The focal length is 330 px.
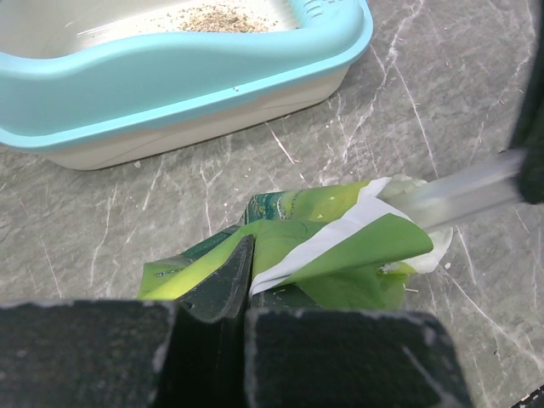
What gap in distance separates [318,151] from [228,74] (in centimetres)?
15.3

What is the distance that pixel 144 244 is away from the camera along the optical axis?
39.2 cm

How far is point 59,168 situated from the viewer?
0.44 meters

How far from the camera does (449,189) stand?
0.18 metres

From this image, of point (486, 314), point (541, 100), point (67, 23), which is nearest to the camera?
point (541, 100)

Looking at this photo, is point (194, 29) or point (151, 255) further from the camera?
point (194, 29)

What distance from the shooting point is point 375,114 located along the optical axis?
45.6 cm

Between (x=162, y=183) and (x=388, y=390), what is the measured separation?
0.43 meters

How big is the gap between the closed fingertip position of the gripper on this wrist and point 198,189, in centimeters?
28.5

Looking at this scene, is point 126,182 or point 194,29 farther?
point 194,29

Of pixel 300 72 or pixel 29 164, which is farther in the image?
pixel 29 164

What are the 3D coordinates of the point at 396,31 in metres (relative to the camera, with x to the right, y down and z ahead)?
(0.199, -0.277, 0.522)

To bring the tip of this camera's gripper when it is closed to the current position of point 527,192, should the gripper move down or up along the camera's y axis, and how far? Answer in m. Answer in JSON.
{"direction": "up", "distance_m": 0.024}

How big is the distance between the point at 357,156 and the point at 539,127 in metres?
0.27

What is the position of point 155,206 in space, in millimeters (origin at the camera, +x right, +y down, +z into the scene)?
(-143, 0, 413)

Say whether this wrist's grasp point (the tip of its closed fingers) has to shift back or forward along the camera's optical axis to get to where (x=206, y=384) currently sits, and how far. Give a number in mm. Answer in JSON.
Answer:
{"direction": "back", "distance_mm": 95}

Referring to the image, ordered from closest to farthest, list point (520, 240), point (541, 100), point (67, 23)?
point (541, 100), point (520, 240), point (67, 23)

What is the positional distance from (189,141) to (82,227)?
16.9 centimetres

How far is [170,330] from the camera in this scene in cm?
3.5

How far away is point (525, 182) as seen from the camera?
157mm

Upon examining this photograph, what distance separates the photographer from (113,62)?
0.996ft

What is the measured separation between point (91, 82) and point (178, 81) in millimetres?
80

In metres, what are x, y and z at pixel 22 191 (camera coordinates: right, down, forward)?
(-0.324, -0.019, 0.429)

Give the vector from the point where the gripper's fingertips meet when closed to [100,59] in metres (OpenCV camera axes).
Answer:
(-0.149, -0.151, 0.151)

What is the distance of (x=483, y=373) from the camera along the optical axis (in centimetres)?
32.2

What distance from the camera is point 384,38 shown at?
516 mm

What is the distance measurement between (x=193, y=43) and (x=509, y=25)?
509mm
